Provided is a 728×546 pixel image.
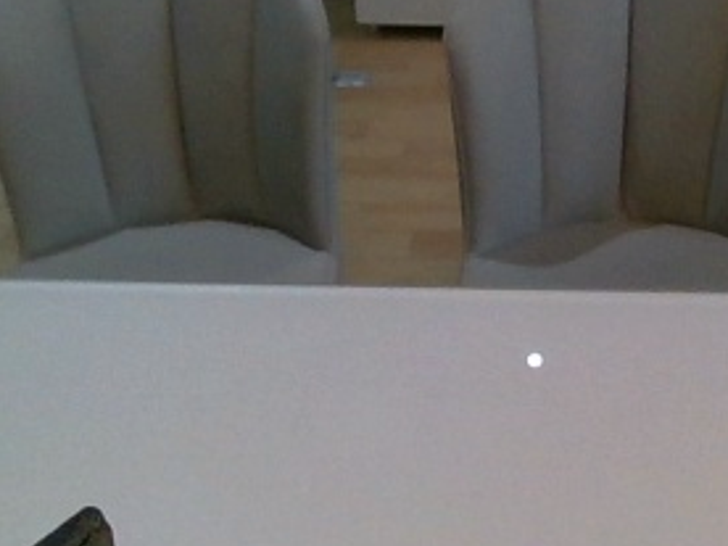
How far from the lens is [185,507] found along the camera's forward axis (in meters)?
0.628

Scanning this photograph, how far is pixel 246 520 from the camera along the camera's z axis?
0.614 metres

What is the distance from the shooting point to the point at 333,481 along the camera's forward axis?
0.640 metres

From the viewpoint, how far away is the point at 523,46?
1178 millimetres

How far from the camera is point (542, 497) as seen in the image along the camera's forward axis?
613 millimetres

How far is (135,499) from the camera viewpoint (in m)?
0.638

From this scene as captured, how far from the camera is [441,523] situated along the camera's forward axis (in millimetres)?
599

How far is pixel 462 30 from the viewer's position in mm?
1142
